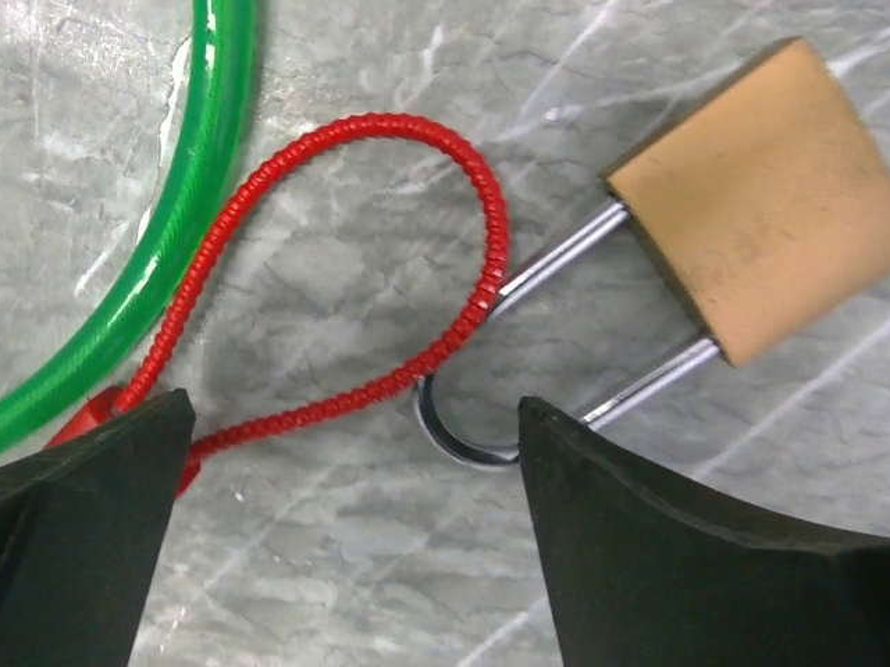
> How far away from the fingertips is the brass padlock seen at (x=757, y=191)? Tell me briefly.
0.102 meters from the fingertips.
